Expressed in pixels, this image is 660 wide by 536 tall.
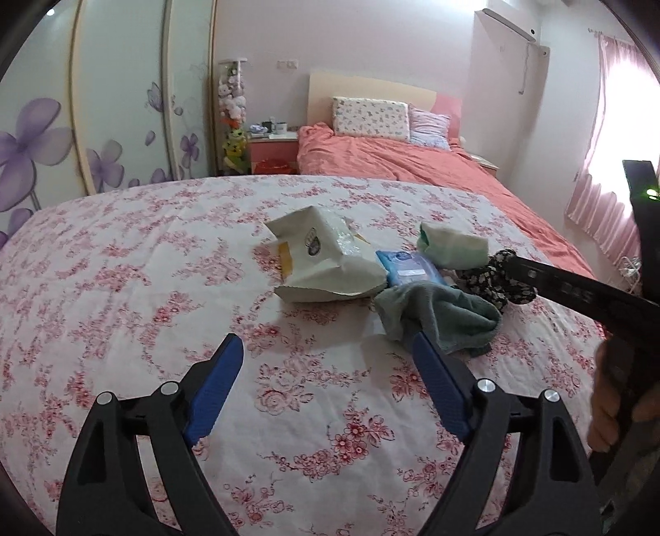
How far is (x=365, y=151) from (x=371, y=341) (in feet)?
5.32

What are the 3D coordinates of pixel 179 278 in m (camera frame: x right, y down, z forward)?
(-0.140, 0.009, 0.209)

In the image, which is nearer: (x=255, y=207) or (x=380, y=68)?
(x=255, y=207)

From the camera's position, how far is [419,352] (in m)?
0.11

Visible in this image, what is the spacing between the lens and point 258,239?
26.4cm

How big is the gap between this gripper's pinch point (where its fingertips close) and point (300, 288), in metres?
0.05

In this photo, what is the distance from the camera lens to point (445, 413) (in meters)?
0.07

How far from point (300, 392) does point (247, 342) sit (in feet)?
0.17

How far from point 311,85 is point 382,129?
72.1cm

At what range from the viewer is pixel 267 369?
0.510 feet

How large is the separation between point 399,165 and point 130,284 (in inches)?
60.09

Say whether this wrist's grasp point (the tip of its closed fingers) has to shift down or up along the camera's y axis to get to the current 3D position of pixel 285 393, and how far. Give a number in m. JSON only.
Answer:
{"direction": "down", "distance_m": 0.043}

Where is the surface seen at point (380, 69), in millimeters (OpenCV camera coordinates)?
(464, -1800, 1740)

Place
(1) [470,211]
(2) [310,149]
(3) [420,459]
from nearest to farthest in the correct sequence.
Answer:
1. (3) [420,459]
2. (1) [470,211]
3. (2) [310,149]

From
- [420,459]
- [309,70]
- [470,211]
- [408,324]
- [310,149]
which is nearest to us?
[420,459]

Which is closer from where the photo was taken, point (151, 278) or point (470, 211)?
point (151, 278)

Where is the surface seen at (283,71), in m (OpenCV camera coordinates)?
(-0.399, -1.722, 1.695)

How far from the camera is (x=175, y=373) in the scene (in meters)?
0.14

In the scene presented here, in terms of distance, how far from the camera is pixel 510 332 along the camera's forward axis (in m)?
0.19

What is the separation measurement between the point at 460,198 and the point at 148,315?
1.638 ft

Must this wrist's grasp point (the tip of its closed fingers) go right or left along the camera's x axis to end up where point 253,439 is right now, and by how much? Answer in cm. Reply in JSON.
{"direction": "left", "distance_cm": 4.3}

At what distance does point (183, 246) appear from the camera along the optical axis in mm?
246

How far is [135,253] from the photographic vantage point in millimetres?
230

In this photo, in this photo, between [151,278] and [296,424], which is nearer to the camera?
[296,424]

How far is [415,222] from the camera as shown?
0.33 metres

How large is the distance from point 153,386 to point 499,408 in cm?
19.1

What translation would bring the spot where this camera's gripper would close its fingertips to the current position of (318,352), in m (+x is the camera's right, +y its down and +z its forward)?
(-0.007, 0.023, 0.039)
